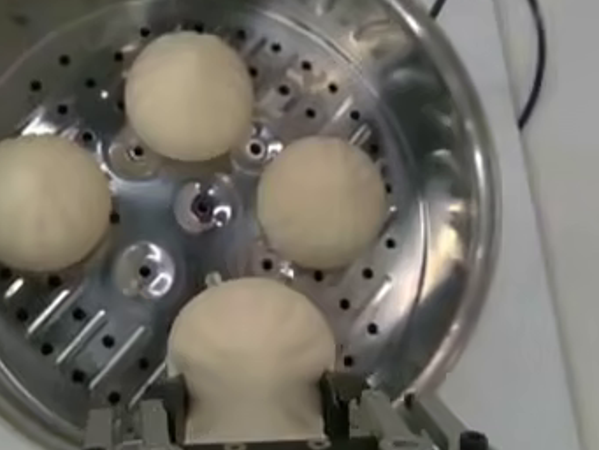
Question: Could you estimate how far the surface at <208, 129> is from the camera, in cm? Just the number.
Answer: 33

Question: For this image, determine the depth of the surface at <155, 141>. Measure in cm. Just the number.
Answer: 33

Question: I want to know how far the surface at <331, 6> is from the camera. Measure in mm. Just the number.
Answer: 358

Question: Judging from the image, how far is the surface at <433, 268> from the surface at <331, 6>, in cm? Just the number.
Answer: 17

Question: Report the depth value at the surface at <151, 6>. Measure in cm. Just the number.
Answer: 36

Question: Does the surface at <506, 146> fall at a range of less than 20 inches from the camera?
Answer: no

